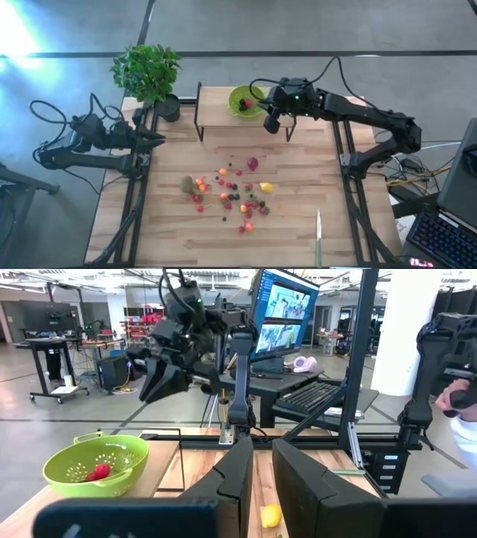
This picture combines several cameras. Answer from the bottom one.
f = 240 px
| nearer item, the red fruit at [97, 470] vs the surface at [426, 458] | The red fruit at [97, 470] |
| camera proximity the surface at [281, 527] vs the surface at [330, 333] | The surface at [281, 527] |
| depth to the surface at [383, 403] | 3.19 m |
| viewer distance to the surface at [258, 436] | 0.74 m |
| depth to the surface at [185, 474] | 0.59 m |
| the surface at [142, 417] depth value | 2.77 m |
| the red fruit at [97, 470] → the surface at [426, 458] length | 2.48 m |
